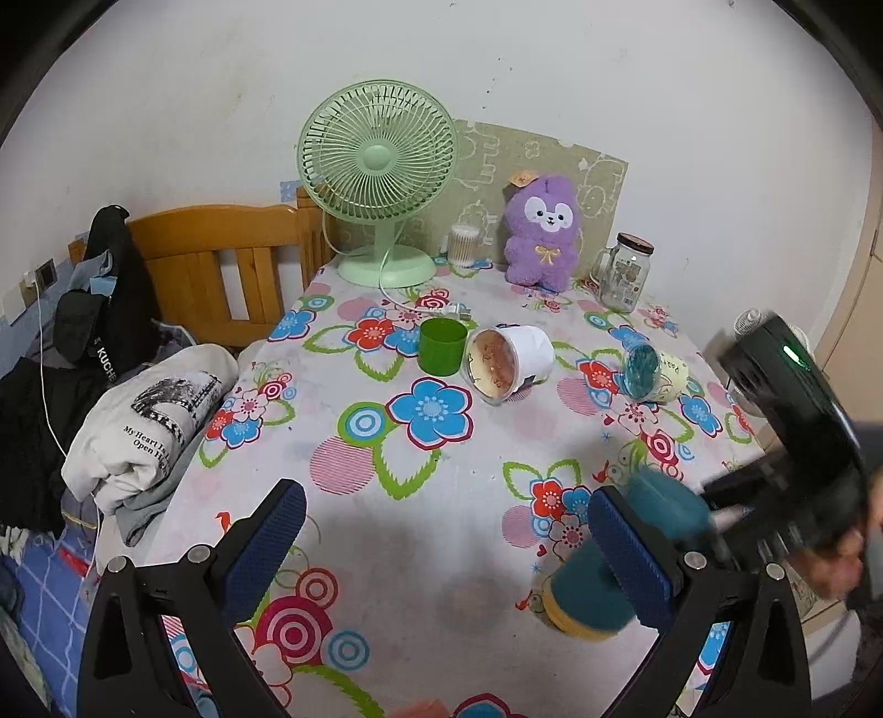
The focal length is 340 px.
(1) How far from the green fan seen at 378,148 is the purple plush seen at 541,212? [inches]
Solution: 12.0 inches
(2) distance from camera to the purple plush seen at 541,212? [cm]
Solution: 51.4 centimeters
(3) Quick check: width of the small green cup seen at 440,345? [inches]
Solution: 1.9 inches
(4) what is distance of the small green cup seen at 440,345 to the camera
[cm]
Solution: 34.1 centimeters
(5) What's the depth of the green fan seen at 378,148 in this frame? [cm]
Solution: 33.5 centimeters
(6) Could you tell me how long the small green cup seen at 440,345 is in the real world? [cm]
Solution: 6.8 centimeters
